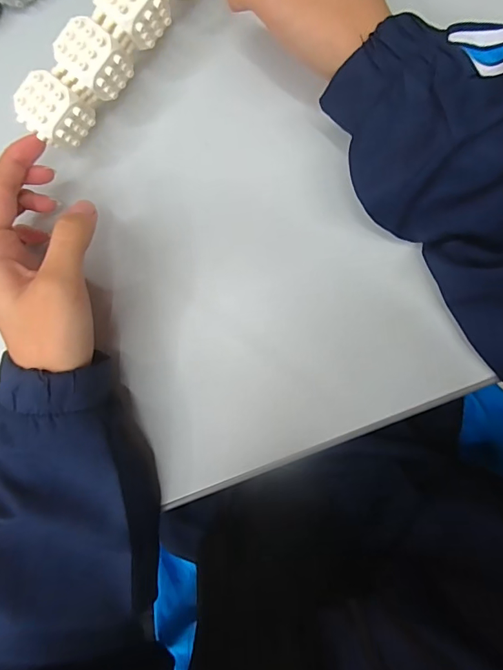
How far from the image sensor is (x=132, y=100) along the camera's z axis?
276 millimetres

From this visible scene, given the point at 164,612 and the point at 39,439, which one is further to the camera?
the point at 164,612

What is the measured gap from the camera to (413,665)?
0.683 ft

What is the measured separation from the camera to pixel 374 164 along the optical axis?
0.721 ft

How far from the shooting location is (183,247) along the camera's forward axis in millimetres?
280

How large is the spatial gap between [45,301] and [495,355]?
25.6 cm

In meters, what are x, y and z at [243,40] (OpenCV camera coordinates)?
(-0.005, -0.193, 0.266)

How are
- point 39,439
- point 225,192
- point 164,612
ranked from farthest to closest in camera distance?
point 164,612, point 225,192, point 39,439

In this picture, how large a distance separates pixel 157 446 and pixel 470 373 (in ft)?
0.686

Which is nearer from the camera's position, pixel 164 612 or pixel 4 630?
pixel 4 630

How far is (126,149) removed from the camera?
278 mm

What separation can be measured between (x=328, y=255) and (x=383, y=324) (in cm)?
5.7

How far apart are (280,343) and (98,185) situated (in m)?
0.164

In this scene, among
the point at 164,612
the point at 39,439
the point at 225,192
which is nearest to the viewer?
the point at 39,439

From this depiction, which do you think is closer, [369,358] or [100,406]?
[100,406]

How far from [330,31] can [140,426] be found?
10.14 inches

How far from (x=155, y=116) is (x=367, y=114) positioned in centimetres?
14.2

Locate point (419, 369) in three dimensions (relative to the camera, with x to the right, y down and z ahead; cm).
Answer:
(10.6, 2.1, 27.5)

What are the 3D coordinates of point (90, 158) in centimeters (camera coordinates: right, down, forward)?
(-11.1, -12.1, 28.2)

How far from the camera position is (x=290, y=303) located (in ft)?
0.923

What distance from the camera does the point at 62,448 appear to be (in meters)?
0.238

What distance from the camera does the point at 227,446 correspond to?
292mm

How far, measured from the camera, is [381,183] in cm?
22.1
